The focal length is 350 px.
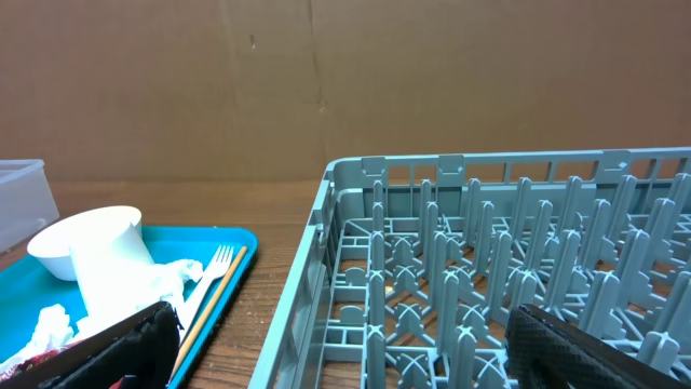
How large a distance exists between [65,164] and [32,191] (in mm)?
238

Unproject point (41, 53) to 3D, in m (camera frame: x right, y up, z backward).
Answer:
(-0.538, 0.249, -0.620)

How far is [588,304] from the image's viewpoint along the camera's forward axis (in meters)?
0.258

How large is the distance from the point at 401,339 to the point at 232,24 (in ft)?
1.693

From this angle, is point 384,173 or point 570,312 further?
point 384,173

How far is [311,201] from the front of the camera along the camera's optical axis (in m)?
0.574

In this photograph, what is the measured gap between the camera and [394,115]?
0.580 metres

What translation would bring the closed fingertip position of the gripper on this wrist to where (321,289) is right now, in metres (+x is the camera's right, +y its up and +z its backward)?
(-0.017, -0.045, -0.197)

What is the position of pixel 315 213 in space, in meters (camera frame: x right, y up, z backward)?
(-0.024, -0.019, -0.320)

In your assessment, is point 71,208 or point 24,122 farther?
point 24,122

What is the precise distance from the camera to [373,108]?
0.580 meters

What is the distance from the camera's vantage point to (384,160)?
437 mm

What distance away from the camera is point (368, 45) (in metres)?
0.538

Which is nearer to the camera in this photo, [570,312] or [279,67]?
[570,312]

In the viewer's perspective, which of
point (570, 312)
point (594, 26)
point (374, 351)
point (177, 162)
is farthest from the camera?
point (177, 162)

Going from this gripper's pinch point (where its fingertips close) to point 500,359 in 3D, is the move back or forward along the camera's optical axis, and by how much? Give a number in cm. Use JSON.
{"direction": "forward", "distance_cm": 15.9}

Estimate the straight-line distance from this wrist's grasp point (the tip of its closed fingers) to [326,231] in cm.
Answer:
25.1

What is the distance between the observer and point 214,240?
46.6 centimetres

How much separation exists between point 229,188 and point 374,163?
321 mm

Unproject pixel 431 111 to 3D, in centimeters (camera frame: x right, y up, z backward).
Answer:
(14.5, 13.2, -57.0)

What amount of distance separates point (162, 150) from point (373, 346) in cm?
62.6

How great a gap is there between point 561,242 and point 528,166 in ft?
1.039

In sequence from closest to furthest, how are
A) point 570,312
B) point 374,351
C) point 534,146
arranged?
1. point 374,351
2. point 570,312
3. point 534,146

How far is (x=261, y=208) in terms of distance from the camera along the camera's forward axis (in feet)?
1.858

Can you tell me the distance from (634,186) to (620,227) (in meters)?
0.048

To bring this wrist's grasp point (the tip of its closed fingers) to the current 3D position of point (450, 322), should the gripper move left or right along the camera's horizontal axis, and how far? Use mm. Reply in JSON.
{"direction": "right", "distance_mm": 79}

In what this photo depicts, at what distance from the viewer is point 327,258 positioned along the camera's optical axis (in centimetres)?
34.5
